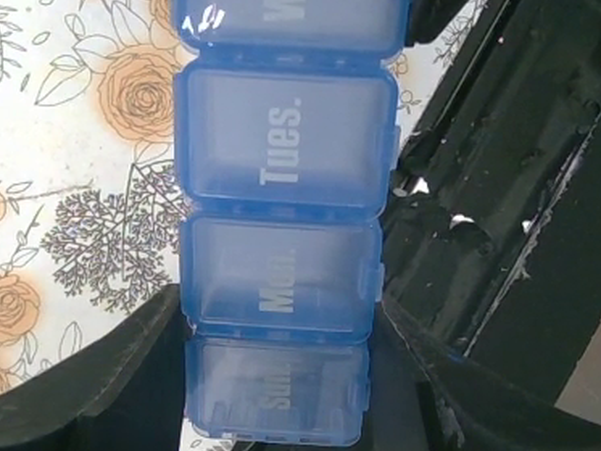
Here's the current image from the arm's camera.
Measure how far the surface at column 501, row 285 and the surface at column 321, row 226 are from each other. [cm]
It comes to 20.2cm.
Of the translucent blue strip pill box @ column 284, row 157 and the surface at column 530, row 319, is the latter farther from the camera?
Yes.
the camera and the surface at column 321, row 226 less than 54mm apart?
No.
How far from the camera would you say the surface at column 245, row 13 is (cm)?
10.6cm from the camera.
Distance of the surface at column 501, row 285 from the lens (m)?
0.301m or so.
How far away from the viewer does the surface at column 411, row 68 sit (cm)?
Estimated at 28.3cm.
